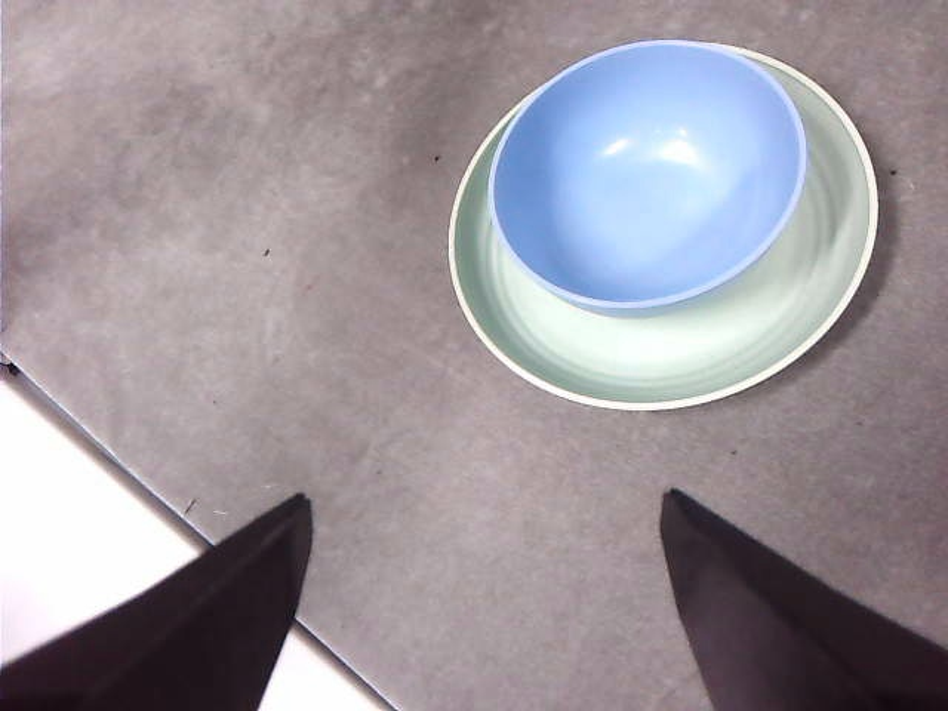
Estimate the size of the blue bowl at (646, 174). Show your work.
True size ≈ 13.6 cm
Edges: (507, 244), (790, 102)
Size in pixels = √((790 − 507)² + (244 − 102)²) = 317 px
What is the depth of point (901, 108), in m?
0.33
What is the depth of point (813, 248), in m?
0.32
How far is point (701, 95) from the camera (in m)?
0.34
